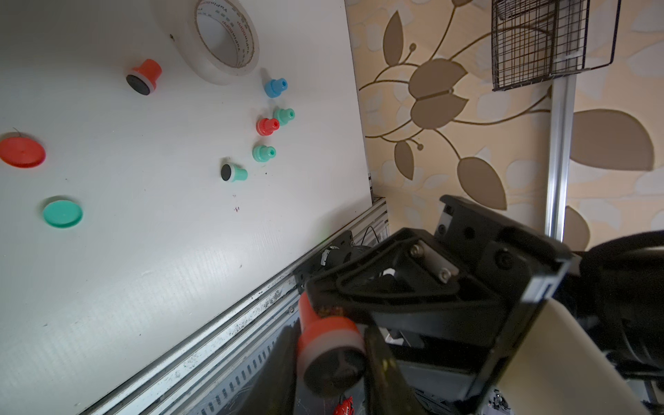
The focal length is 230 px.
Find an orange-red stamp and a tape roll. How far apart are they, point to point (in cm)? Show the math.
Orange-red stamp: pixel (329, 344), depth ≈ 7.7 cm
Tape roll: pixel (224, 36), depth ≈ 34.6 cm
Gap in the image plane ≈ 32.4 cm
Depth gap = 34.6 - 7.7 = 26.9 cm
Total distance = √(gap in the image plane² + depth gap²) = √(32.4² + 26.9²) = 42.1 cm
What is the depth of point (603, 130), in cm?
42.2
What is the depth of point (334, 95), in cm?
54.3
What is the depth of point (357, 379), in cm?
8.2
